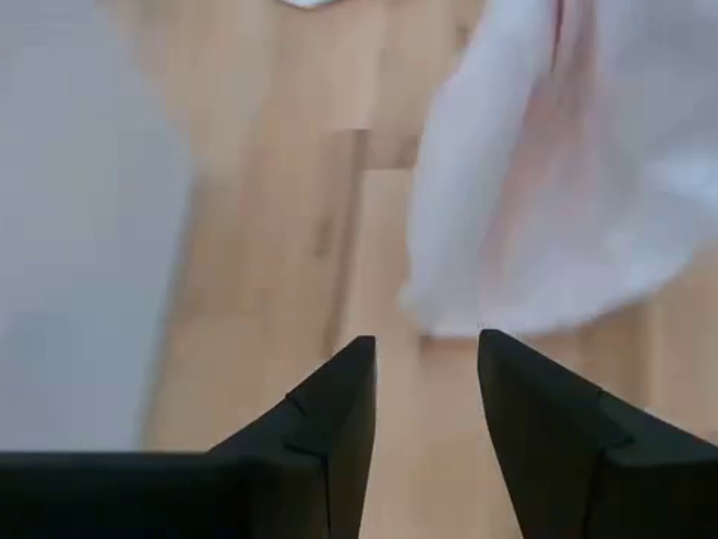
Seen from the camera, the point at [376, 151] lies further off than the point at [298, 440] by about 27.0cm.
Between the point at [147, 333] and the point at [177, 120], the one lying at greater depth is the point at [177, 120].
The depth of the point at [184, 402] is 30.1cm.
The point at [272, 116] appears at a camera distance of 35.9cm.
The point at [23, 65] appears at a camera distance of 20.9cm.
